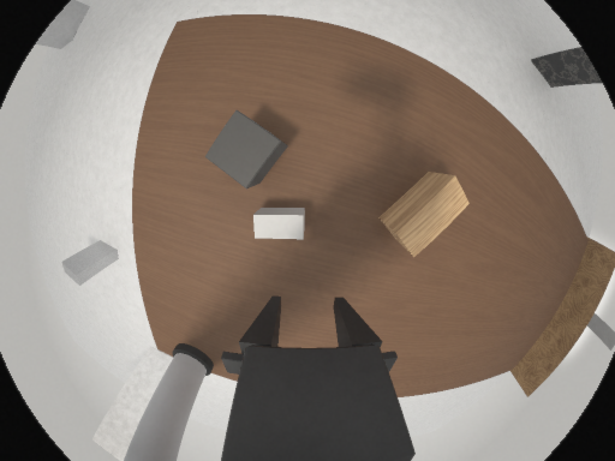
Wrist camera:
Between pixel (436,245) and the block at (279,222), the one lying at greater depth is pixel (436,245).
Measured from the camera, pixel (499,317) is 0.285m away.
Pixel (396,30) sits 0.626m from the camera.
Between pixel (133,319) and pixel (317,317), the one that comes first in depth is pixel (317,317).
